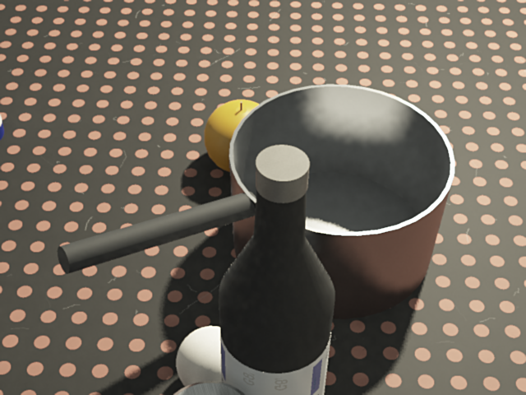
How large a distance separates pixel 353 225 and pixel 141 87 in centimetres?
32.3

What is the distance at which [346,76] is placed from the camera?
104.1 cm

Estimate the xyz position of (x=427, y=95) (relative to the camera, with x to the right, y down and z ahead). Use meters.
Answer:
(0.194, -0.121, 1.017)

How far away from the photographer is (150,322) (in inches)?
30.49

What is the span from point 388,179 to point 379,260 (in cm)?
18.0

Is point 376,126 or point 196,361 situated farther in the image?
point 376,126

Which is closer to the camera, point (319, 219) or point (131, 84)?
point (319, 219)

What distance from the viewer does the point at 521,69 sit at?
105.6 cm

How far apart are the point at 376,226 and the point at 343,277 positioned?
5.28 inches

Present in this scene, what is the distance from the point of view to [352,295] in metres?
0.756

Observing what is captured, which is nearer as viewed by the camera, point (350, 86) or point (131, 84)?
point (350, 86)

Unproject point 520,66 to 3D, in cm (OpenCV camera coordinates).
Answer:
(31.7, -16.1, 106.1)

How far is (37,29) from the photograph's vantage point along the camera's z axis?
3.612 feet

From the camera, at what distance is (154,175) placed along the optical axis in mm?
911

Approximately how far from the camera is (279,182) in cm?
47.3

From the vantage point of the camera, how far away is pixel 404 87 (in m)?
1.027

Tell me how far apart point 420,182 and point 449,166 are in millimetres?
85

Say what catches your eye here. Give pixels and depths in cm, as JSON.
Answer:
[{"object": "pot", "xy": [348, 190], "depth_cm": 89.4}]
